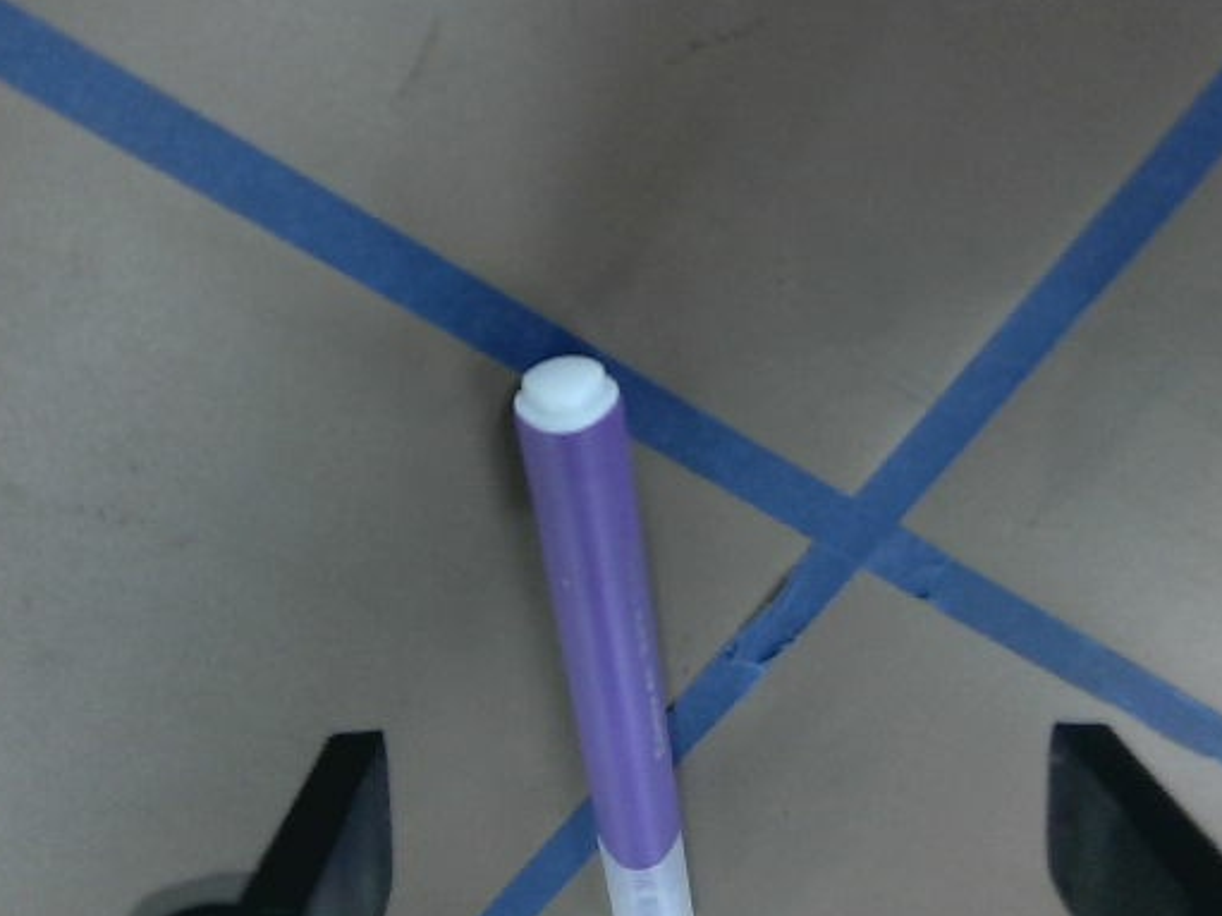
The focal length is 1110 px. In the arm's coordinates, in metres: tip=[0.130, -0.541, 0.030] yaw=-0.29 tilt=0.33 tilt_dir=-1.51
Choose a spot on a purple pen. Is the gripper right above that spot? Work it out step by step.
Purple pen: at (567, 410)
Spot straight below the gripper: (674, 606)
Error right in the picture ≈ -0.018 m
Error up in the picture ≈ 0.046 m
Picture right, in the arm's axes = (cos(yaw), sin(yaw)) = (cos(-0.29), sin(-0.29)) = (0.958, -0.286)
Picture up, in the arm's axes = (-sin(yaw), cos(yaw)) = (0.286, 0.958)
Move = error right × picture right + error up × picture up = -0.018 × (0.958, -0.286) + 0.046 × (0.286, 0.958) = (-0.004, 0.049) m
Target = tip + move = (0.130, -0.541) + (-0.004, 0.049) = (0.126, -0.492) m
Distance to move = √((-0.004)² + 0.049²) = 0.049 m
Lined up (within 0.02 m)? 0.049 ≥ 0.02, so no
